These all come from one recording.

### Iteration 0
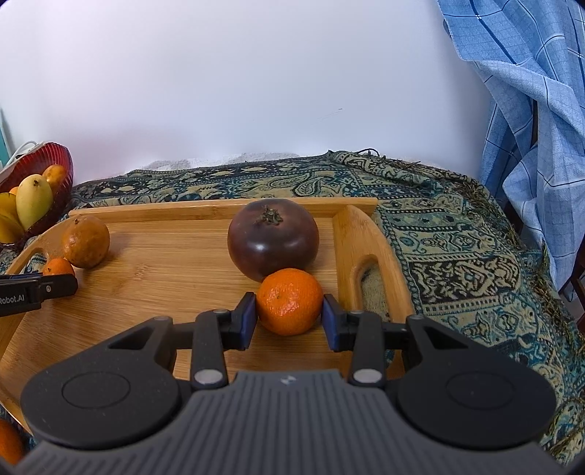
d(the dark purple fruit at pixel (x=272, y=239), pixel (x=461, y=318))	14.8 cm

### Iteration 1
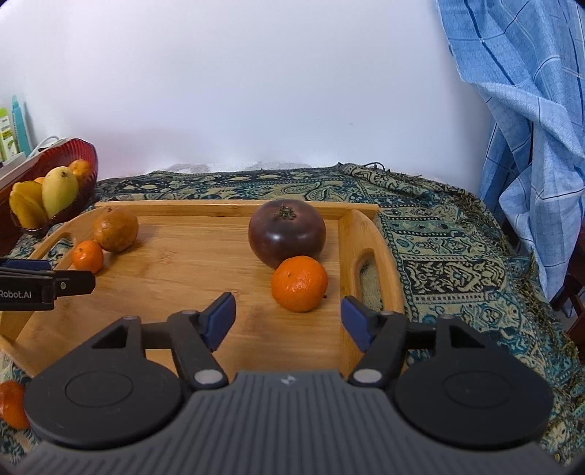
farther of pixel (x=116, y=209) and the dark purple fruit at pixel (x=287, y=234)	Pixel (x=116, y=209)
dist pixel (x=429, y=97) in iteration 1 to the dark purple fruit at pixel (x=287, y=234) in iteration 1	42.8 cm
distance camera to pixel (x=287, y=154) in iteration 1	51.7 cm
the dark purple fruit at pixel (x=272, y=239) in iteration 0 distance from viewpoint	17.3 cm
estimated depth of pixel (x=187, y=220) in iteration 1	30.0 cm
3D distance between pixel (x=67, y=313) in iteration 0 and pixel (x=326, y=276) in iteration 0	22.5 cm
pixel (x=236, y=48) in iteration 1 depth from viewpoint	40.9 cm
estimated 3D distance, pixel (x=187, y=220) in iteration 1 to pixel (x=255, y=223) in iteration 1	11.9 cm
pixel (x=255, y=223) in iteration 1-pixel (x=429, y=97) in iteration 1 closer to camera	Pixel (x=255, y=223) in iteration 1
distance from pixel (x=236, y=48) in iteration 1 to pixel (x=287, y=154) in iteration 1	23.3 cm
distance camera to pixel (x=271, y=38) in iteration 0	36.3 cm
